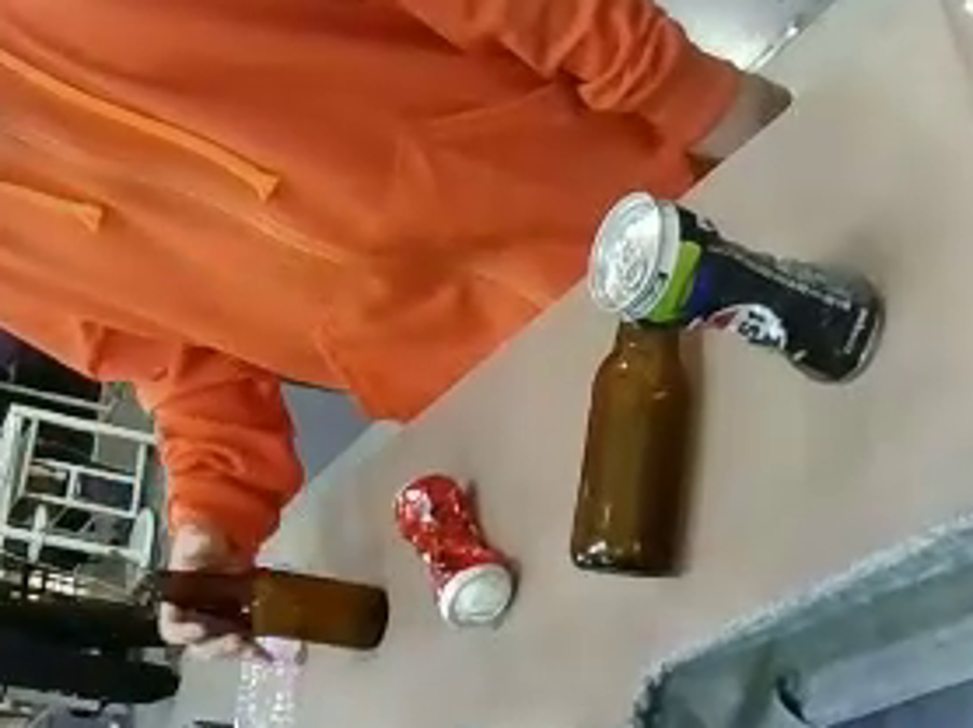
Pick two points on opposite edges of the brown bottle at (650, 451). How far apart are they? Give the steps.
Actual size ≈ 5.5 cm
Edges: (587, 443), (687, 456)
Apparent size = √((687 - 587)² + (456 - 443)²) = 101 px
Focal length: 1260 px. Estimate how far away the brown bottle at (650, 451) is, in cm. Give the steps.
Distance = focal length × actual size / apparent size = 1260 × 5.5 / 101 = 68.6 cm
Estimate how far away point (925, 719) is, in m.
0.487
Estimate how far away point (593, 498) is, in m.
0.679
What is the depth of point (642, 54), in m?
0.859
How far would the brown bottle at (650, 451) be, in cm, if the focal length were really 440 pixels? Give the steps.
Distance = focal length × actual size / apparent size = 440 × 5.5 / 101 = 24.0 cm
